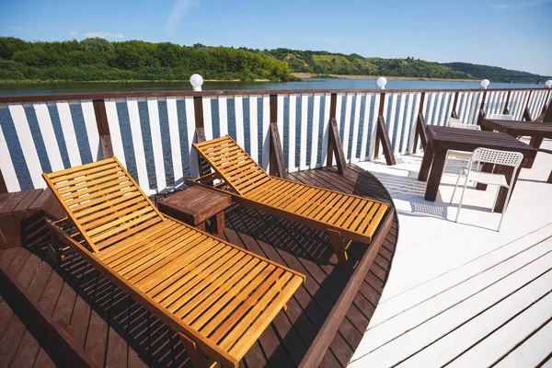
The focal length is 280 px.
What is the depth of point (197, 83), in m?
4.21
